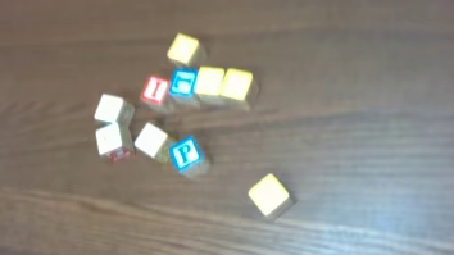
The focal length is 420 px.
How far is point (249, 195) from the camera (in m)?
0.434
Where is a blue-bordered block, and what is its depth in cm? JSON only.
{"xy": [182, 83], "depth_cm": 45.8}
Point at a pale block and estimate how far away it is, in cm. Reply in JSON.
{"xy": [114, 110], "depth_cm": 47.7}
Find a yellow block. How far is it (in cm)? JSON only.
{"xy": [182, 51], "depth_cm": 46.8}
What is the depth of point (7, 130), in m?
0.558
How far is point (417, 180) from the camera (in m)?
0.391
